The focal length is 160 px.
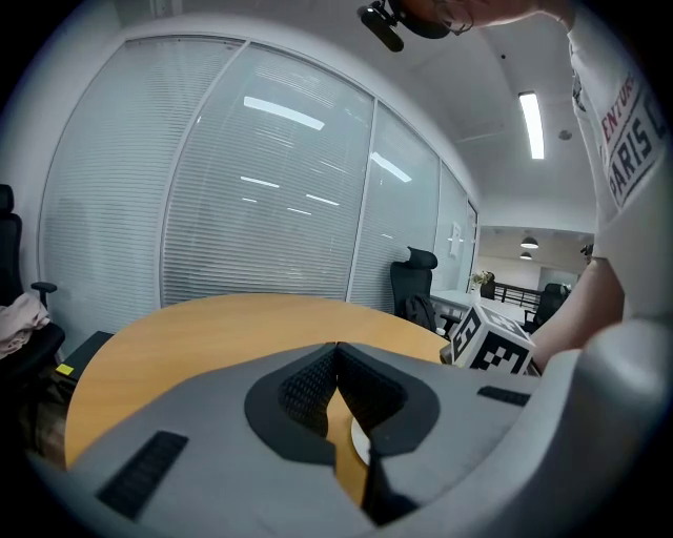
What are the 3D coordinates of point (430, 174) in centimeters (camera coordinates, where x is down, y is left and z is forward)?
(-96.7, -99.8, 139.0)

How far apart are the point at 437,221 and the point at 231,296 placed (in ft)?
6.37

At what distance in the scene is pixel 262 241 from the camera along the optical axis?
2.413ft

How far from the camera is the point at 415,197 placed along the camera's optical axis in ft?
4.21

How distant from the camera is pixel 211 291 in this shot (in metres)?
0.64

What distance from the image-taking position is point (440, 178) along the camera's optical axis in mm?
1494

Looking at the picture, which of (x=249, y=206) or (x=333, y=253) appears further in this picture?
(x=333, y=253)

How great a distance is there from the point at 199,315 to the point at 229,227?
425mm

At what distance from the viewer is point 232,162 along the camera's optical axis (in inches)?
23.52

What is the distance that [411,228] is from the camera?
130.0 cm

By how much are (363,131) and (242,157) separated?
2.731 feet

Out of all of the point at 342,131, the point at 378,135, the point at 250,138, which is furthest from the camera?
the point at 378,135

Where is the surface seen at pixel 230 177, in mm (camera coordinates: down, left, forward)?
(-422, 493, 608)

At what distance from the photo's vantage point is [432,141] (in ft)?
4.53

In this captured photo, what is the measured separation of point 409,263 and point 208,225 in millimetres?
1253

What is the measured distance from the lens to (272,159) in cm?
68.8

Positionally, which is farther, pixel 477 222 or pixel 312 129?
pixel 477 222
